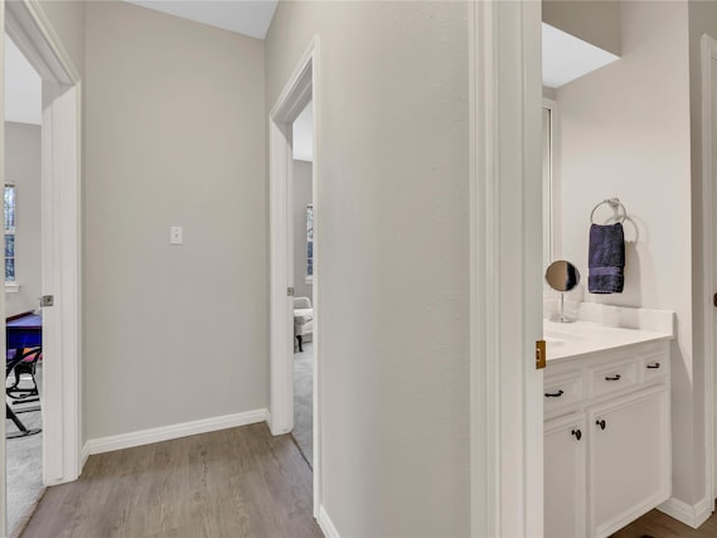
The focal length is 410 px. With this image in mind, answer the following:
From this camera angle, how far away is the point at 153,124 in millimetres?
2477

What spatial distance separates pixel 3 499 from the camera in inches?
50.5

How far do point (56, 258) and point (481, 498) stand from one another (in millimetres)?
2171

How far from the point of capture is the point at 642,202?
1.88 metres

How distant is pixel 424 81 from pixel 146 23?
7.41 feet

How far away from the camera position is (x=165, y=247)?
253 cm

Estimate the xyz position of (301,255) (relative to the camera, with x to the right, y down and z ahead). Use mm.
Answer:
(-875, -214, 6443)

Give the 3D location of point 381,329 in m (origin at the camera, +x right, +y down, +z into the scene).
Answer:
(0.07, 0.18, 1.21)

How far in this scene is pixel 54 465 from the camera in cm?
204

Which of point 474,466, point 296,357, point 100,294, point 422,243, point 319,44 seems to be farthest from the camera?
point 296,357

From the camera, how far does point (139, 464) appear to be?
224 centimetres

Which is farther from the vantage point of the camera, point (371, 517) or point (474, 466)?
point (371, 517)

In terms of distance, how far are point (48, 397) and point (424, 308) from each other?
2022 millimetres

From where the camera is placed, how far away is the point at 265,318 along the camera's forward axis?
2.79 m

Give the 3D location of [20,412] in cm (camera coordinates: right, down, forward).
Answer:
(-240, 102, 302)

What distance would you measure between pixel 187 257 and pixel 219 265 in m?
0.20

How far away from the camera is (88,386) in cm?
234

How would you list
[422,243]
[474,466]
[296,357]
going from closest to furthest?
[474,466]
[422,243]
[296,357]

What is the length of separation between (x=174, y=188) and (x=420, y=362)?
2098mm

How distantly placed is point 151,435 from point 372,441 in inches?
71.3

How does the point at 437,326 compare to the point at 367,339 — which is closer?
the point at 437,326

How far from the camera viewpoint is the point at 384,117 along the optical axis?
3.86ft

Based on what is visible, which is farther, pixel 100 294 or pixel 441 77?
pixel 100 294
